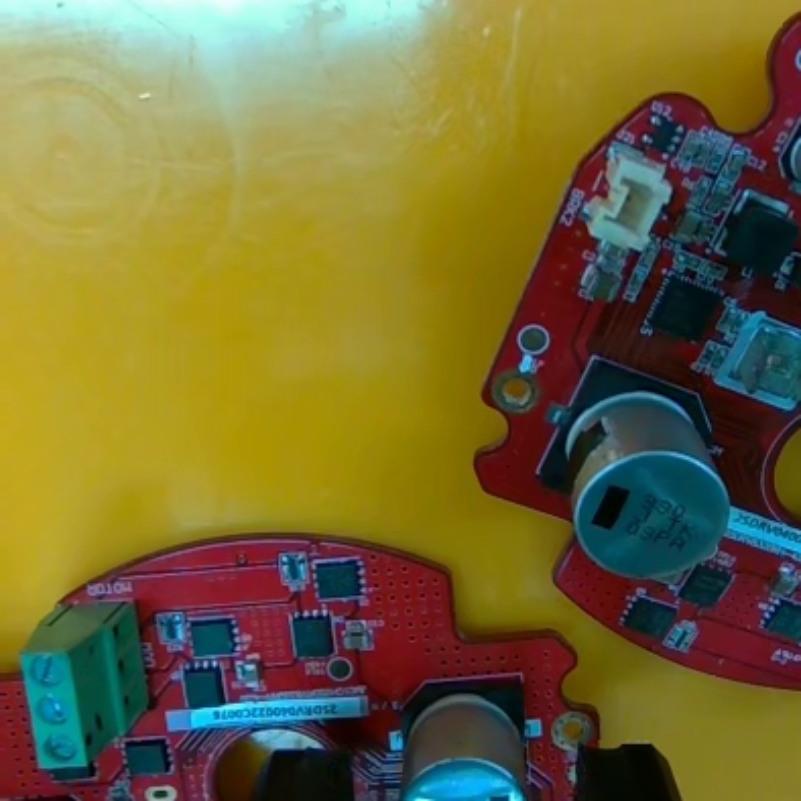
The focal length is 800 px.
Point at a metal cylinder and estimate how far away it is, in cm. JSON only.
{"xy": [641, 484], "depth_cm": 8.1}
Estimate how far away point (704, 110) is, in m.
0.080
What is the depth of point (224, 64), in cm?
8.9
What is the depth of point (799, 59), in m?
0.078
